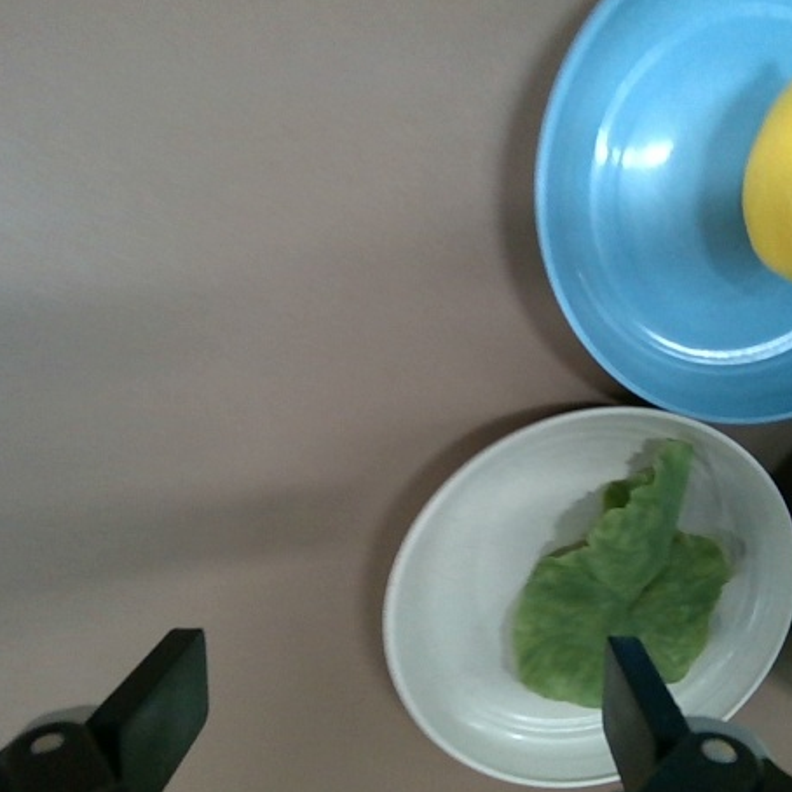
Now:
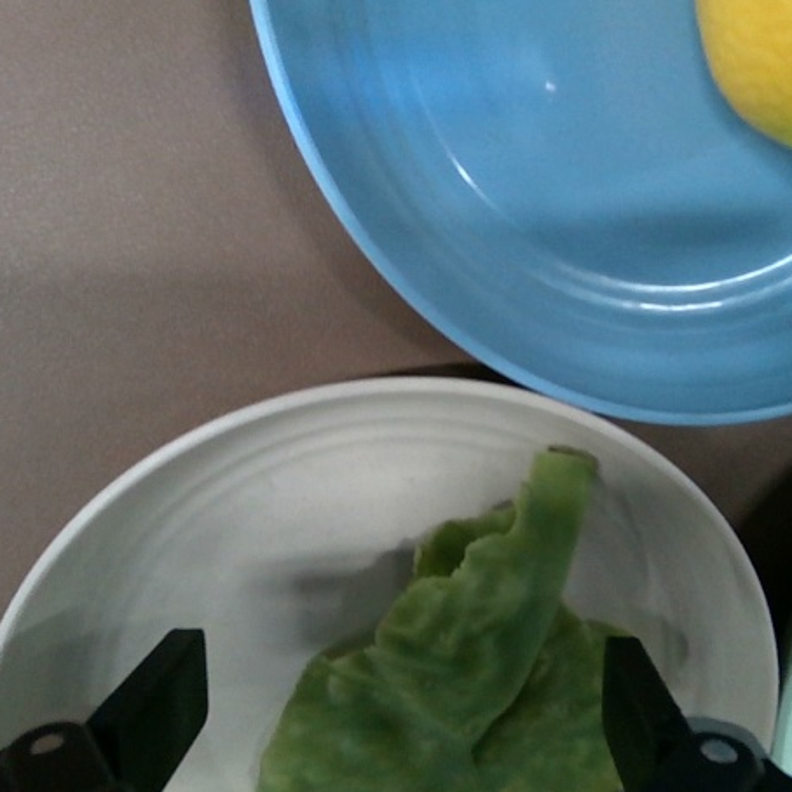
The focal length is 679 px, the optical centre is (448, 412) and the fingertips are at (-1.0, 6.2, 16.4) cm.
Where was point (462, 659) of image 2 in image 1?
[630, 553]
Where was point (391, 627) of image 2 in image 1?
[598, 533]
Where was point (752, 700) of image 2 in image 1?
[784, 578]
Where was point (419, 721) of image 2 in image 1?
[601, 592]
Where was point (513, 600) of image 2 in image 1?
[656, 521]
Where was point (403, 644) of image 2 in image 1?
[602, 543]
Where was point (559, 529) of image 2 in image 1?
[677, 483]
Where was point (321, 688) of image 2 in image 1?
[544, 577]
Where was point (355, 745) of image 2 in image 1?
[565, 607]
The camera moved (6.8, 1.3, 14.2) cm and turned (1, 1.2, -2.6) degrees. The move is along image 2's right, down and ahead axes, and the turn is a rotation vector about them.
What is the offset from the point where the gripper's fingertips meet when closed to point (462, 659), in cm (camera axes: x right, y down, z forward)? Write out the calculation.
In image 1: (630, 553)
Lens distortion: small
Without the rotation = (630, 553) rotated by (-1, -1.2, 2.6) degrees = (609, 572)
Disparity in x = 609 - 462 = 147 px
Pixels from centre = 609 - 448 = 161 px
Depth = (focal length · move right - pixels from centre · move ahead) / disparity = (679 · 6.8 - 161 · 14.2) / 147 = (4617.2 - 2286.2) / 147 = 2331 / 147 = 15.9 cm
Right of the camera = (x - centre x) · depth / focal length = (462 - 448) · 15.9 / 679 = 0.3 cm
Down from the camera = (y - centre y) · depth / focal length = (659 - 412) · 15.9 / 679 = 5.8 cm
From the fingertips = (right, down, depth) - fingertips = (0.3, 5.8, 15.9) - (-1.0, 6.2, 16.4) = (1.3, -0.4, -0.5) cm
Between the fingers? yes
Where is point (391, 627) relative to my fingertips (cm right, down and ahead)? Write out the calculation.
In image 1: (598, 533)
Lens distortion: small
Without the rotation = (598, 533) rotated by (-1, -1.2, 2.6) degrees = (578, 551)
Disparity in x = 578 - 391 = 187 px
Pixels from centre = 578 - 448 = 130 px
Depth = (focal length · move right - pixels from centre · move ahead) / disparity = (679 · 6.8 - 130 · 14.2) / 187 = (4617.2 - 1846) / 187 = 2771.2 / 187 = 14.8 cm
Right of the camera = (x - centre x) · depth / focal length = (391 - 448) · 14.8 / 679 = -1.2 cm
Down from the camera = (y - centre y) · depth / focal length = (627 - 412) · 14.8 / 679 = 4.7 cm
From the fingertips = (right, down, depth) - fingertips = (-1.2, 4.7, 14.8) - (-1.0, 6.2, 16.4) = (-0.2, -1.5, -1.6) cm
Between the fingers? maybe
